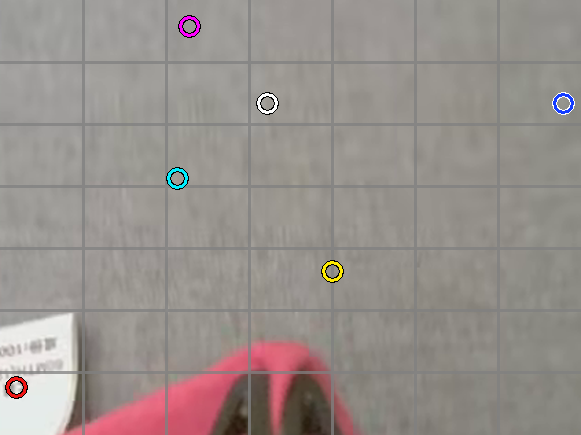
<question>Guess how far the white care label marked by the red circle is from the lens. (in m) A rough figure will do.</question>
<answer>0.13 meters</answer>
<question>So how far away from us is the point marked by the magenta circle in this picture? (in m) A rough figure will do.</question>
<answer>0.16 meters</answer>
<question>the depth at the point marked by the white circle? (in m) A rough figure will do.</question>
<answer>0.15 meters</answer>
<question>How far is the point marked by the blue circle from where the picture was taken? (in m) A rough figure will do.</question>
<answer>0.15 meters</answer>
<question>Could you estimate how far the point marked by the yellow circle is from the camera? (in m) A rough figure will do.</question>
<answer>0.14 meters</answer>
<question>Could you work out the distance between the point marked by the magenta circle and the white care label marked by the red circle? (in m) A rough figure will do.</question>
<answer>0.09 meters</answer>
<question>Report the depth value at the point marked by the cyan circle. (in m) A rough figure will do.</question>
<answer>0.15 meters</answer>
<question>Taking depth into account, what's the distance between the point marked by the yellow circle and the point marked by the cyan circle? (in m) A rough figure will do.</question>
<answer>0.04 meters</answer>
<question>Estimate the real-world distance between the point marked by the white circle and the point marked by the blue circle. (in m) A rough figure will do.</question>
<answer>0.06 meters</answer>
